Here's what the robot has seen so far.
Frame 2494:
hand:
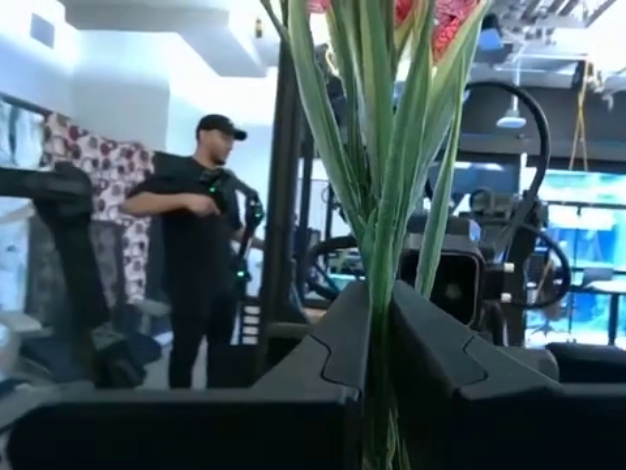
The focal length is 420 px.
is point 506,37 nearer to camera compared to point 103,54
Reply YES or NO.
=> YES
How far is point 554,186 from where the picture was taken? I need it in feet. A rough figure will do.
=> I'd estimate 14 ft.
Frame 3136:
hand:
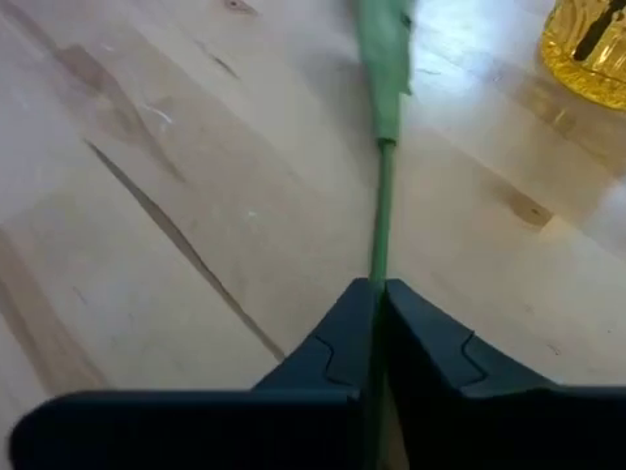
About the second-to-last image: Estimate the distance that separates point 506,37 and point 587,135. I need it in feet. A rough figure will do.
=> Approximately 6 ft.
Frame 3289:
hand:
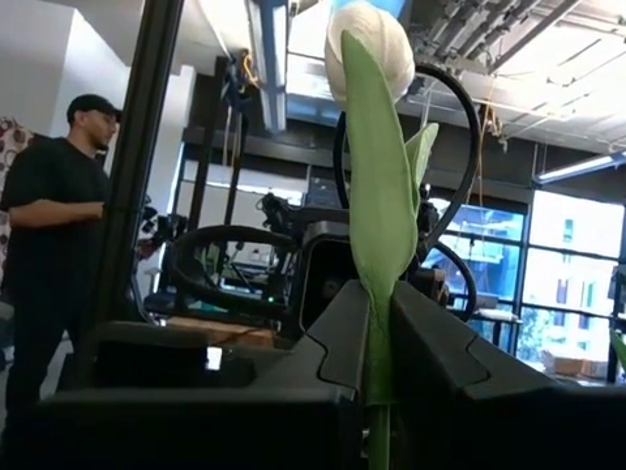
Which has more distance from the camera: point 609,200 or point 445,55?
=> Point 609,200, it's more distant.
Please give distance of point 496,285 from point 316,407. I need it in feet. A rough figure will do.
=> Straight line: 17 ft.
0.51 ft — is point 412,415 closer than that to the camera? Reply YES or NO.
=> YES
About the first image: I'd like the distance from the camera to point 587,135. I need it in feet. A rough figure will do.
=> It's about 14 ft away.
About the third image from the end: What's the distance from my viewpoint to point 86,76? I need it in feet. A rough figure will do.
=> 12 ft.
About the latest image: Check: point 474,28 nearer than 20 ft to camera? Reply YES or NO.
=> YES
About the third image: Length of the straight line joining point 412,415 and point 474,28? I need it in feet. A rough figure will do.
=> I'd say 11 ft.
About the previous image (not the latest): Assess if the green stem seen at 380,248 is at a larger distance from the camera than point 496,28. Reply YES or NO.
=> NO
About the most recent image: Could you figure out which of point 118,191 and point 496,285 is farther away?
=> Farther: point 496,285
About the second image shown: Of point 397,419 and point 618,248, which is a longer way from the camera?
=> Point 618,248 is more distant.
